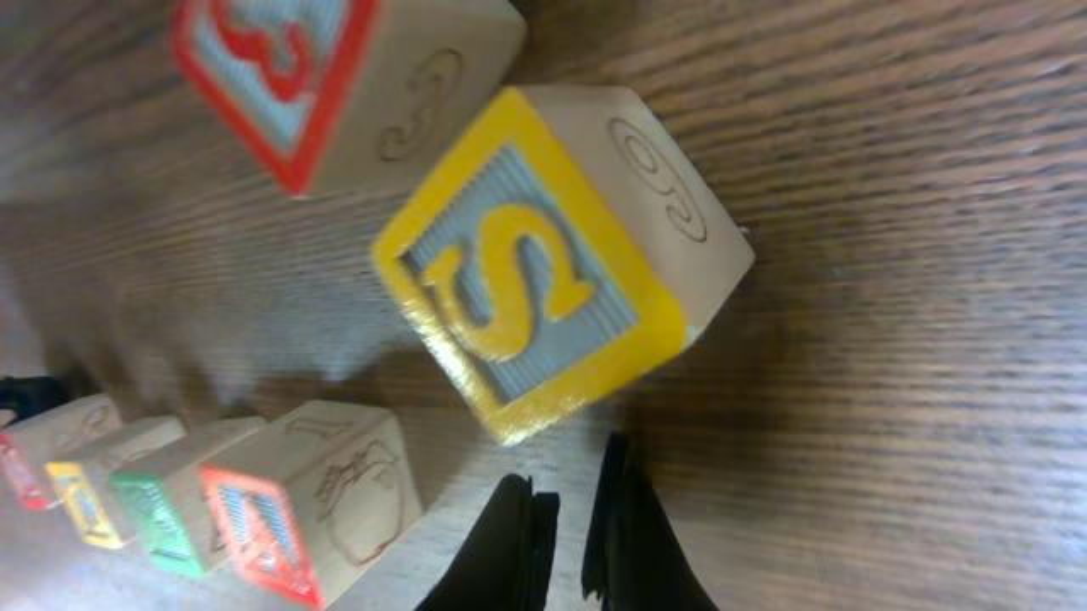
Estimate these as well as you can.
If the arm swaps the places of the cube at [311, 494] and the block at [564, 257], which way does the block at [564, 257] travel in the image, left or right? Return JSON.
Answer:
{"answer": "left"}
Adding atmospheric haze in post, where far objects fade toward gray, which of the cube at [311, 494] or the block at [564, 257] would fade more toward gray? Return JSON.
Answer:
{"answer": "the cube"}
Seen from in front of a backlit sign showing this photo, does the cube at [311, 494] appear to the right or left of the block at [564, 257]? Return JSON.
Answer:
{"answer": "left"}
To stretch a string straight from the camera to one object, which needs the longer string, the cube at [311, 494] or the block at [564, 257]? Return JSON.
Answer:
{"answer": "the cube"}
